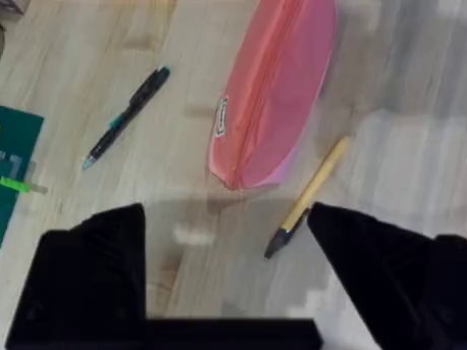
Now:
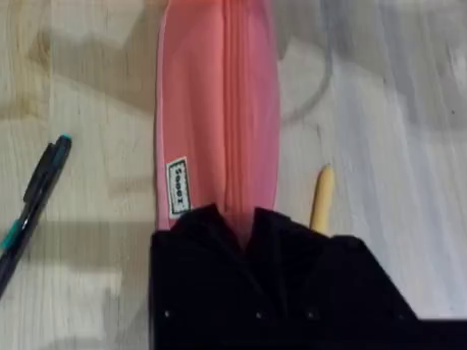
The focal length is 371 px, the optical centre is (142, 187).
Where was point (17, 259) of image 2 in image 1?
[117, 135]
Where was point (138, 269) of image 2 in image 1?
[185, 165]
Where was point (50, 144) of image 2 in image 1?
[155, 71]
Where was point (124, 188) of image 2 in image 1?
[194, 111]
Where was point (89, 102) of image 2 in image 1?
[189, 49]
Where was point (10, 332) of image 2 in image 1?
[101, 176]
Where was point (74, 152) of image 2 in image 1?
[170, 80]
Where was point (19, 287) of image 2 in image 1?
[113, 152]
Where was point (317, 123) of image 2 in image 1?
[353, 104]
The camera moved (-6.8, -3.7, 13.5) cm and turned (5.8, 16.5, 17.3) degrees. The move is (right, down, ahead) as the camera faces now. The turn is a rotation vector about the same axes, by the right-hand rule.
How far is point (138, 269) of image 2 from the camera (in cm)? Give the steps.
Match in image 1: (185, 165)
Lens distortion: small
With the camera's turn undone = (185, 165) rotated by (-5.8, -16.5, -17.3) degrees = (76, 207)
Parallax in x = 76 - 138 = -62 px
Pixels from centre = 76 - 142 = -66 px
Depth = (focal length · move right - pixels from centre · move ahead) / parallax = (371 · (-6.8) - (-66) · 13.5) / (-62) = (-2522.8 - (-891)) / (-62) = -1631.8 / (-62) = 26.3 cm
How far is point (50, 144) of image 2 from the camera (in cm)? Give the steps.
Match in image 1: (155, 71)
Lens distortion: small
With the camera's turn undone = (155, 71) rotated by (-5.8, -16.5, -17.3) degrees = (18, 124)
Parallax in x = 18 - 50 = -32 px
Pixels from centre = 18 - 142 = -124 px
Depth = (focal length · move right - pixels from centre · move ahead) / parallax = (371 · (-6.8) - (-124) · 13.5) / (-32) = (-2522.8 - (-1674)) / (-32) = -848.8 / (-32) = 26.5 cm
